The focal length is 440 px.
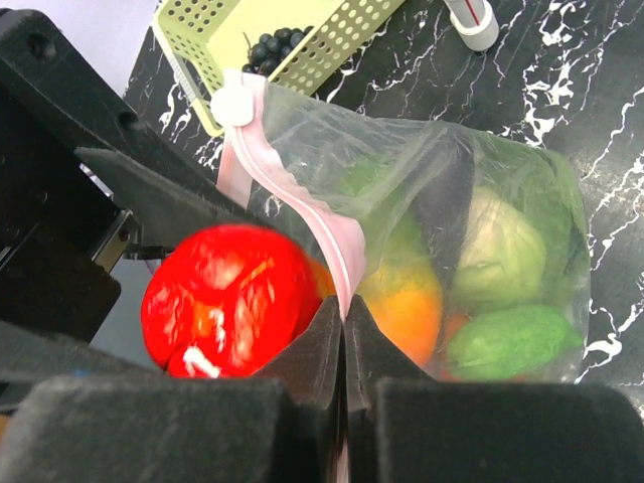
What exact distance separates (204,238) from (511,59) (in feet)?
1.296

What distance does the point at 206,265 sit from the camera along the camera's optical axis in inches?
5.24

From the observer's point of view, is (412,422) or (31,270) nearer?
(412,422)

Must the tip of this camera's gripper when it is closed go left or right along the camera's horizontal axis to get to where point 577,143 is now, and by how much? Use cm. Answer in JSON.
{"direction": "right", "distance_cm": 22.6}

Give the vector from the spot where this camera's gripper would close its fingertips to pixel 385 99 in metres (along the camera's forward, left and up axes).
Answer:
(0.337, -0.065, 0.180)

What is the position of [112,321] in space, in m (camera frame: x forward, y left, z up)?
(0.741, 0.347, -0.133)

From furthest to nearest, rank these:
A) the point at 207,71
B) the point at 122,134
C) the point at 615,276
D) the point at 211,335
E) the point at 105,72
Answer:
the point at 105,72 → the point at 207,71 → the point at 615,276 → the point at 122,134 → the point at 211,335

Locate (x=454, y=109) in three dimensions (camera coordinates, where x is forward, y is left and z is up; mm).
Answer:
(445, -137, 137)

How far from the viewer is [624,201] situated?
362 millimetres

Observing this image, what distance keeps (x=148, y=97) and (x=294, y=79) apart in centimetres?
32.6

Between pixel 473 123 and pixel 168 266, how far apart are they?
37.8cm

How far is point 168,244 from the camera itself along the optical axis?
0.199 m

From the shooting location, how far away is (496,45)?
42.3 centimetres

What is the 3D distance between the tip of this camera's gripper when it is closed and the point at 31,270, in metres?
0.110

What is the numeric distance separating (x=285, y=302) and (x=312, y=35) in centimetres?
38.5

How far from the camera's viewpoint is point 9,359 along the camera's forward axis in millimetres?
122

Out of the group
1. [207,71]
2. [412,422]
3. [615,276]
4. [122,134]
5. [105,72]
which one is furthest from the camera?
[105,72]

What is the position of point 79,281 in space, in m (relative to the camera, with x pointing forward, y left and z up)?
(0.176, 0.095, -0.016)

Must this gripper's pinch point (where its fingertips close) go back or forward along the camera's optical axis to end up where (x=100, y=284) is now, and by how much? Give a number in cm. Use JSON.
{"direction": "forward", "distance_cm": 3.6}

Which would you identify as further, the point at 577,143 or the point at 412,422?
the point at 577,143

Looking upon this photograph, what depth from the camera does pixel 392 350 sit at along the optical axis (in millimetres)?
95

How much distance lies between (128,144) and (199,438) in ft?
0.472

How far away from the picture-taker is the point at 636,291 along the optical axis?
14.01 inches

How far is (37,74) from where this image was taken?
0.138 meters

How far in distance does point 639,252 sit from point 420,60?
0.937ft

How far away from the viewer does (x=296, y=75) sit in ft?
1.604

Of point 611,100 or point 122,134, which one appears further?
point 611,100
